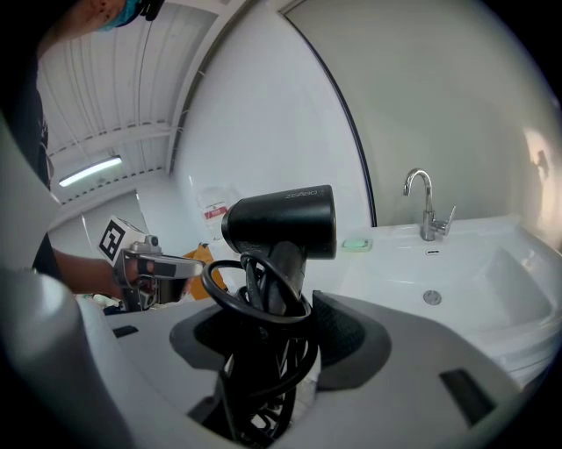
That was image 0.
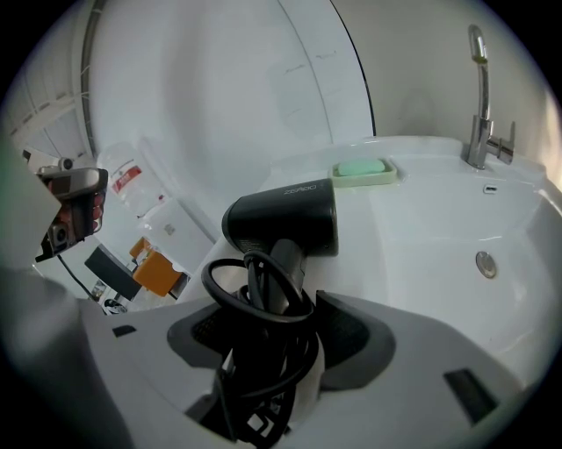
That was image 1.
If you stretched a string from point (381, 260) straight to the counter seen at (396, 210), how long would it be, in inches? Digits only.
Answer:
3.5
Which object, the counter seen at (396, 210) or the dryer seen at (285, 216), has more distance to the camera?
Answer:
counter
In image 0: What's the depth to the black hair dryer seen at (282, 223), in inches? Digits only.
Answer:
4.5
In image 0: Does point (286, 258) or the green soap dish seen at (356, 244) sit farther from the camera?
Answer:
green soap dish seen at (356, 244)
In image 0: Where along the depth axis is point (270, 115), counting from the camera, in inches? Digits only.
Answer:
24.8
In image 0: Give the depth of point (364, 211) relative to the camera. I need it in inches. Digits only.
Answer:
20.7
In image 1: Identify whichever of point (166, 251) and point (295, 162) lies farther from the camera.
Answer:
point (166, 251)
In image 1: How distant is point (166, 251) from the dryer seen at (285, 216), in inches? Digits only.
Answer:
34.3
